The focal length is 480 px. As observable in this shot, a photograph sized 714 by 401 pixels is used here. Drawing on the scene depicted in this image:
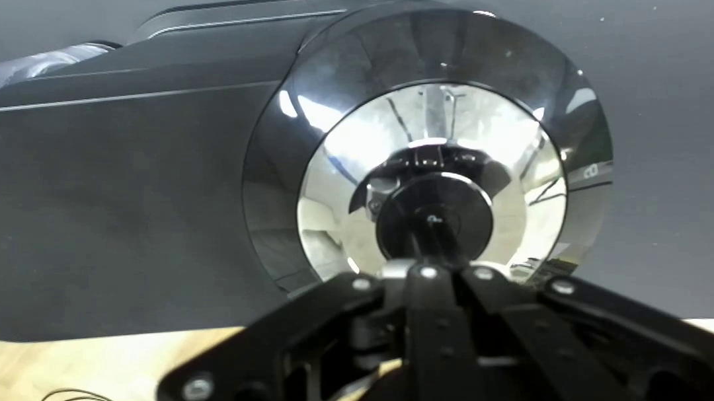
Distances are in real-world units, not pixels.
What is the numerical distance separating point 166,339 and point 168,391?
1.621 meters

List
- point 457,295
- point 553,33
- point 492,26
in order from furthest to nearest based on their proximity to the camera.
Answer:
point 553,33, point 492,26, point 457,295

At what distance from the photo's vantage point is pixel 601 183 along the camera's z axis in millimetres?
182

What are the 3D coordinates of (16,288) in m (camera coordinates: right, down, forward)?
(-0.143, 0.037, 0.199)

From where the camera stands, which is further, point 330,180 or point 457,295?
point 330,180

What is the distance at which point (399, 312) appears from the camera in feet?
0.402

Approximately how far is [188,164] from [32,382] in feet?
6.137

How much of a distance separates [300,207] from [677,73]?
43.2 centimetres

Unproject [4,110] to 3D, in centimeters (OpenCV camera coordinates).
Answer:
(-12.4, -3.2, 16.7)

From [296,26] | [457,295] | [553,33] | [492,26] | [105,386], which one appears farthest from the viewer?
[105,386]

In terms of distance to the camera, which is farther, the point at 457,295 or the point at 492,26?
the point at 492,26

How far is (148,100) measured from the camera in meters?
0.167

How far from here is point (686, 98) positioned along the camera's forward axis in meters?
0.459

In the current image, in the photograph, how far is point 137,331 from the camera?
0.689ft

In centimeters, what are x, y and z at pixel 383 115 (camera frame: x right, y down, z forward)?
(0.9, -2.8, 15.9)

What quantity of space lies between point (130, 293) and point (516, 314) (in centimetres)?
16.3

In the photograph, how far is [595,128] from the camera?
0.172 meters

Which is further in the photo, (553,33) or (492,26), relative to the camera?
(553,33)

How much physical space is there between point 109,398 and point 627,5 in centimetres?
182.7

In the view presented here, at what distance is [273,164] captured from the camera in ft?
0.565

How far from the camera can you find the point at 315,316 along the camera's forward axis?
0.107 meters

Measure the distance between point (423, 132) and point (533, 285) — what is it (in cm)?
7.7

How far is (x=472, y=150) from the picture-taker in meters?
0.160
